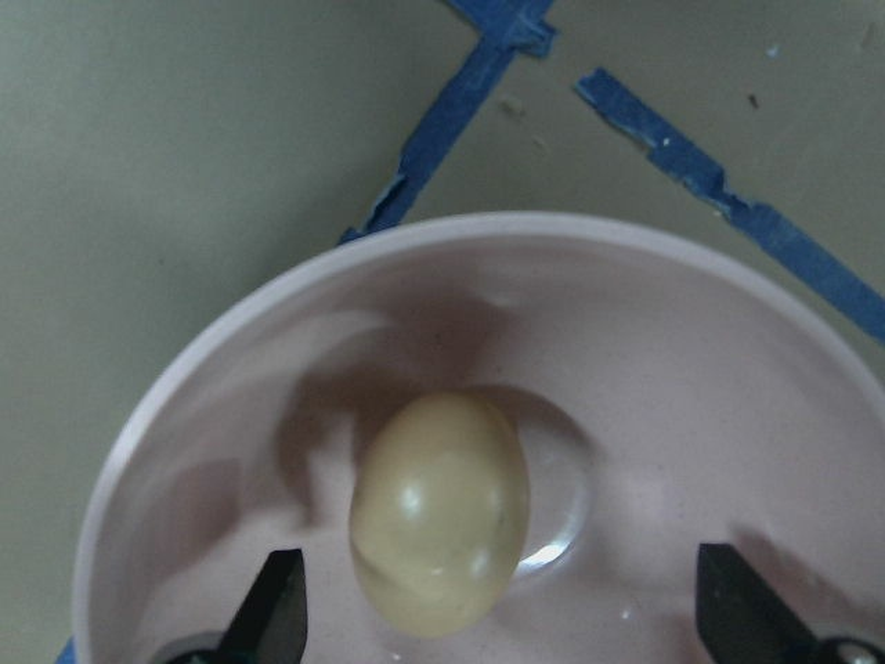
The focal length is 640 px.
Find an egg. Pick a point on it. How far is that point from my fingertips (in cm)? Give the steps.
Where the fingertips would meet: at (495, 563), depth ≈ 16.0 cm
Egg: at (440, 491), depth ≈ 14.5 cm
Forward = object depth - fingertip depth = 14.5 - 16.0 = -1.5 cm
Right of the fingertips ≈ -1.4 cm
Down from the fingertips ≈ -2.2 cm
Distance = √(forward² + right² + down²) = √((-1.5)² + (-1.4)² + (-2.2)²) = 3.0 cm
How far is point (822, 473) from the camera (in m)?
0.156
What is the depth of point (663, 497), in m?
0.167
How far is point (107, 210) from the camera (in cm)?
15.3
